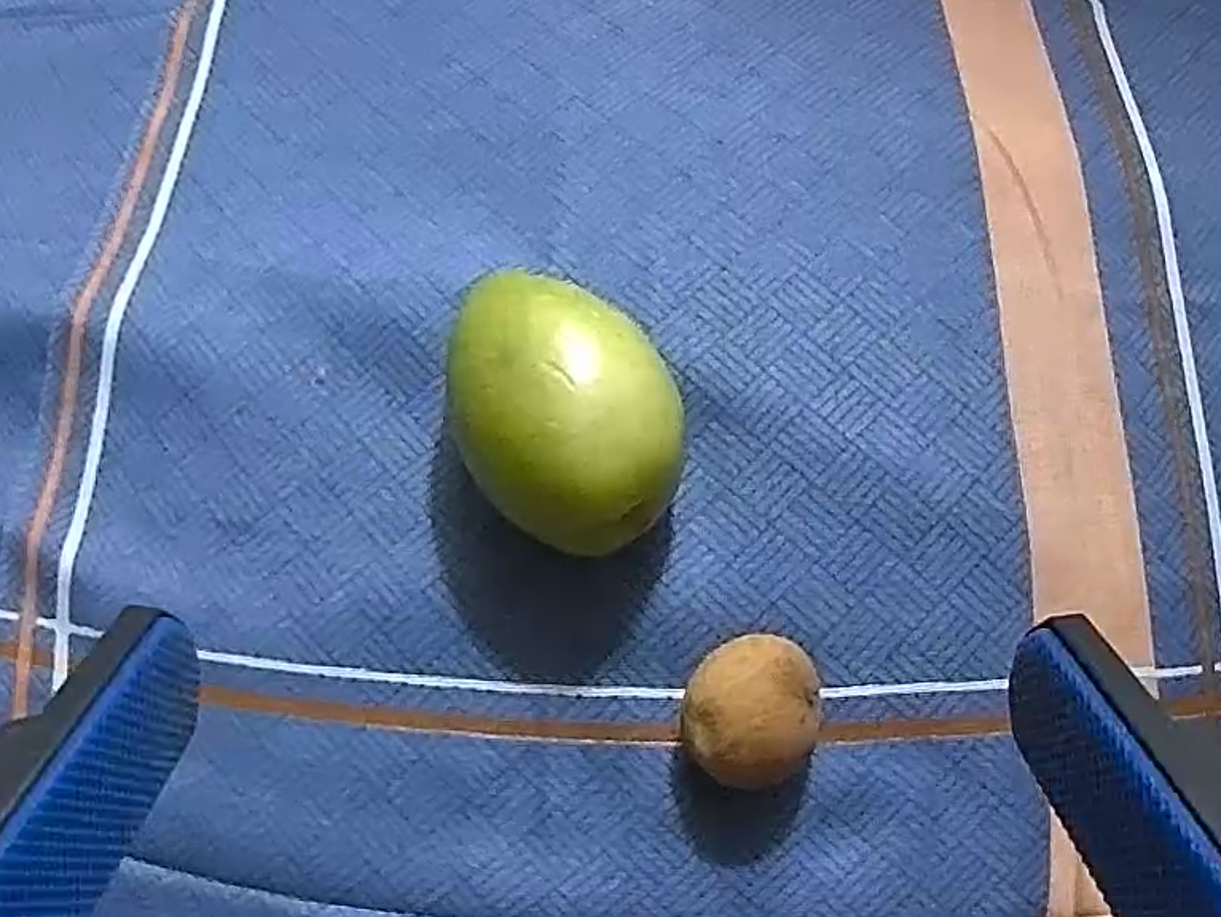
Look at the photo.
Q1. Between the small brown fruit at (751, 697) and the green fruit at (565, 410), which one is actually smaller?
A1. small brown fruit

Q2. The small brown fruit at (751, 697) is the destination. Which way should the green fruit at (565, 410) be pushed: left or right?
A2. right

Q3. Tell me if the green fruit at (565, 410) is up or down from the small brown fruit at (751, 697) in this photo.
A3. up

